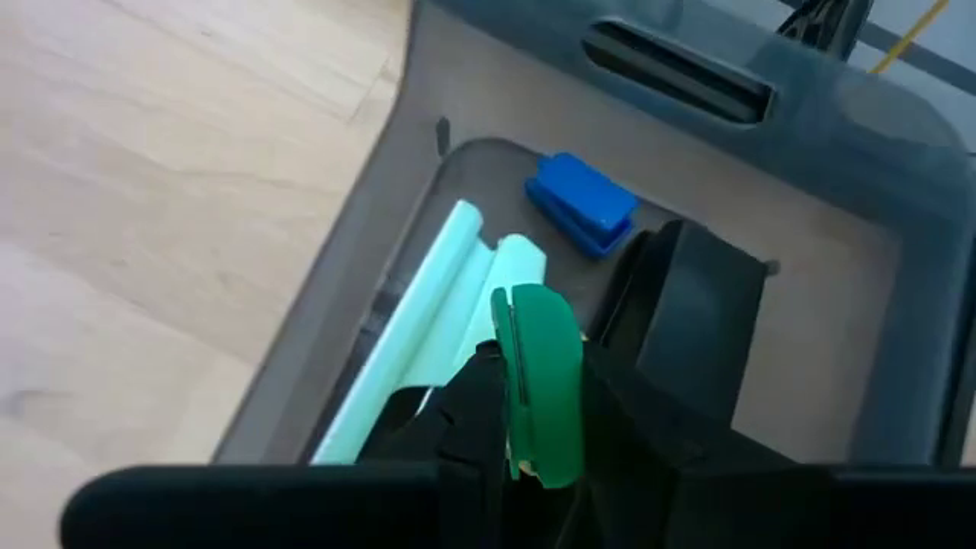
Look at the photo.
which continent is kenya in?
africa
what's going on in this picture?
a gripper is holding a green object over a gray bin that has blue, mint green and black items in it.
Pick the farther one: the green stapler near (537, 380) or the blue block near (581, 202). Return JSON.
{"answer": "blue block"}
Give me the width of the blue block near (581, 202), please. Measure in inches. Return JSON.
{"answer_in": 1}
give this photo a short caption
gripper holding an object above a gray bin
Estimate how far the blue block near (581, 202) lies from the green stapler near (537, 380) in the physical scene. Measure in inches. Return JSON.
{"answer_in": 3}
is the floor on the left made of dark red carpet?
no, it's a light wood-look surface
